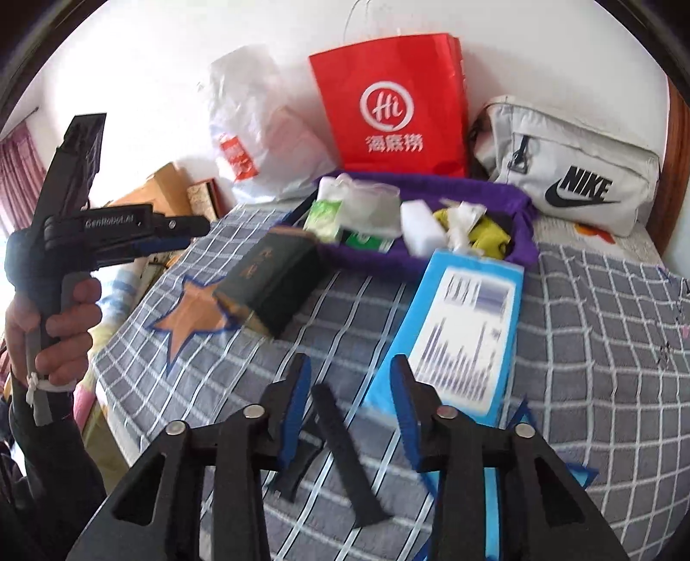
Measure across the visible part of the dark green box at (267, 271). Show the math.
Real size ≈ 9.0 cm
Edge pixels: (247, 252), (302, 304)
Size in the image = √((302 - 247)² + (304 - 252)²) = 76 px
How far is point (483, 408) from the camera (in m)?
0.14
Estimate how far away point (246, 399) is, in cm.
24.0
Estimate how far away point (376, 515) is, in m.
0.15
